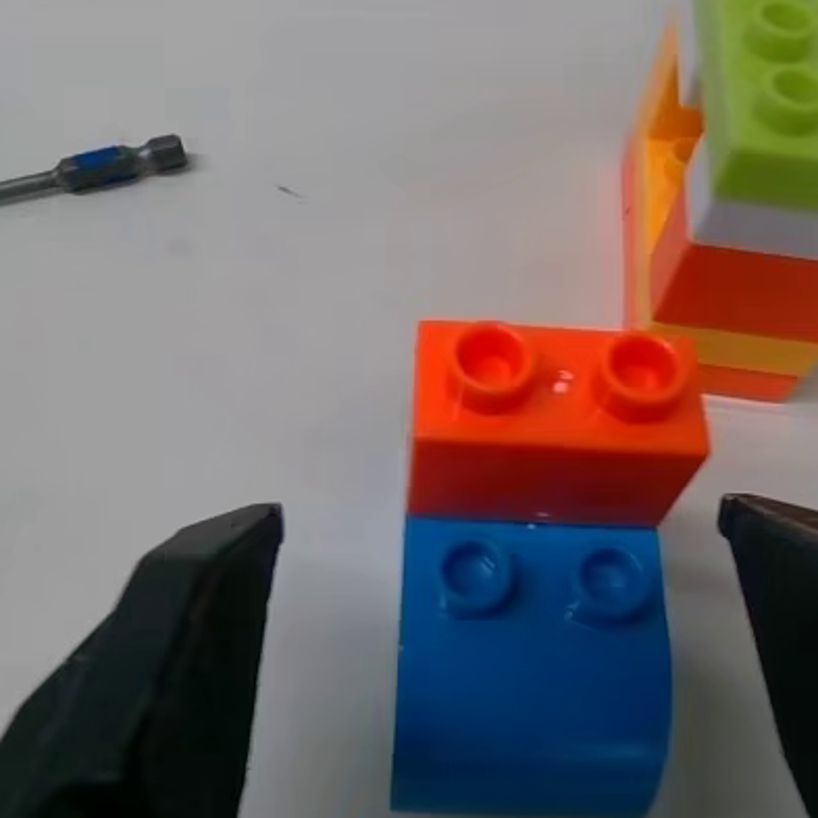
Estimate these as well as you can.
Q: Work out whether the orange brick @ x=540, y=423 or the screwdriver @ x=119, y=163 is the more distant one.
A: The screwdriver.
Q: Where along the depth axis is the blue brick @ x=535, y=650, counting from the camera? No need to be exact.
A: 10 centimeters.
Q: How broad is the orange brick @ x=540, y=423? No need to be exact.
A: 4 centimeters.
